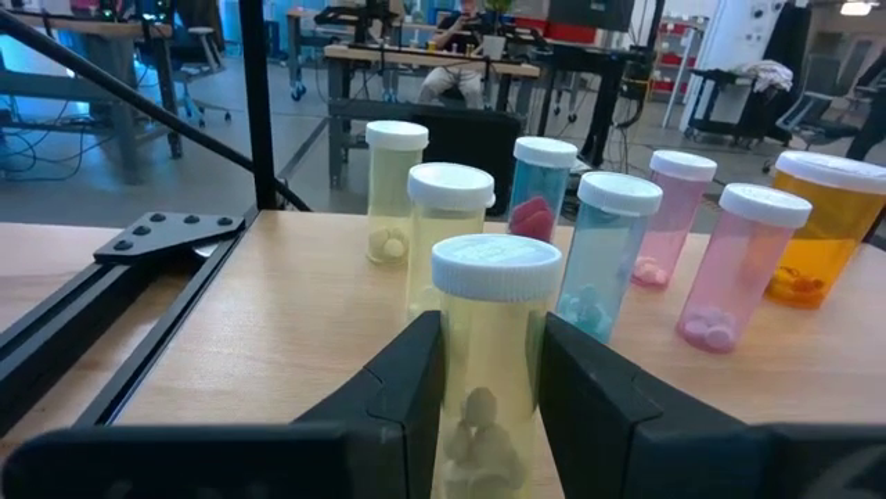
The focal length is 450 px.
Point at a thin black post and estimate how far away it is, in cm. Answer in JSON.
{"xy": [251, 40], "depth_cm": 22.4}
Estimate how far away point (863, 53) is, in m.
4.24
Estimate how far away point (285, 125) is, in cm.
388.9
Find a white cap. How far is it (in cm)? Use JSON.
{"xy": [490, 268], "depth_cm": 8.6}
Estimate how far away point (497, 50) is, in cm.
271.2
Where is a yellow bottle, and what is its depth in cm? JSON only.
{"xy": [838, 182], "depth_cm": 18.9}
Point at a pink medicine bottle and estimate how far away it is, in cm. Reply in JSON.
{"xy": [764, 212], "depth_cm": 15.0}
